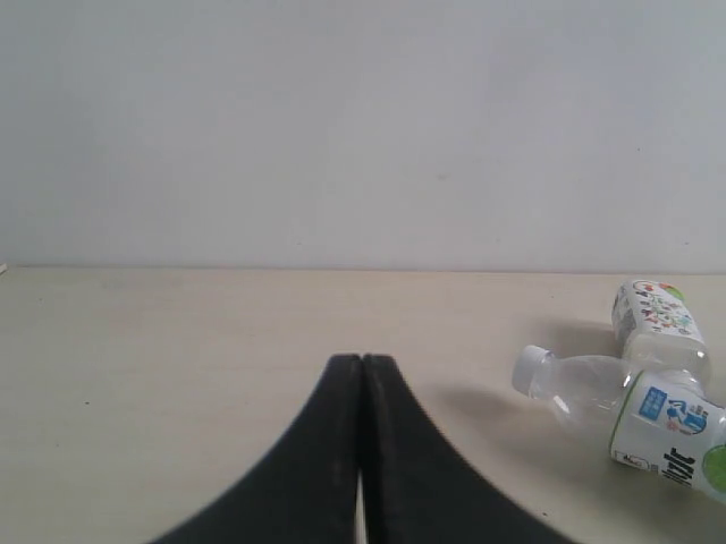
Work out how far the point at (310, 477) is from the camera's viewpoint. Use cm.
7.2

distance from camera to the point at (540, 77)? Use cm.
60.4

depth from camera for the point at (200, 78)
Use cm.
59.0

